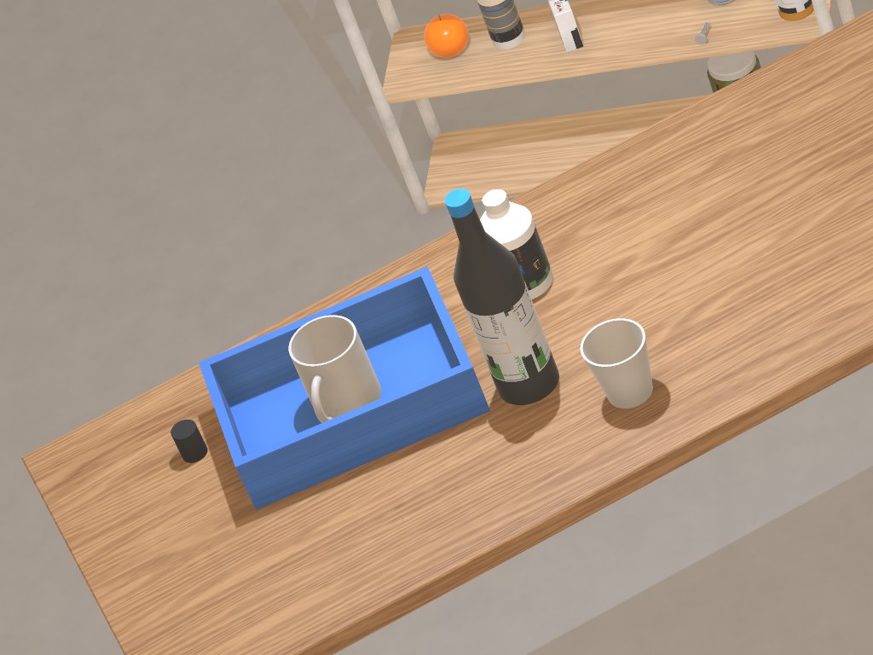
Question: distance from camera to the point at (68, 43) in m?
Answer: 6.33 metres.

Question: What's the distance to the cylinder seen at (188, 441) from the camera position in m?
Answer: 4.20 metres.

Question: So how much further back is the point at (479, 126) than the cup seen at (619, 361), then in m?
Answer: 1.72 metres.

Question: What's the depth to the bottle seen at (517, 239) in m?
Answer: 4.19 metres.

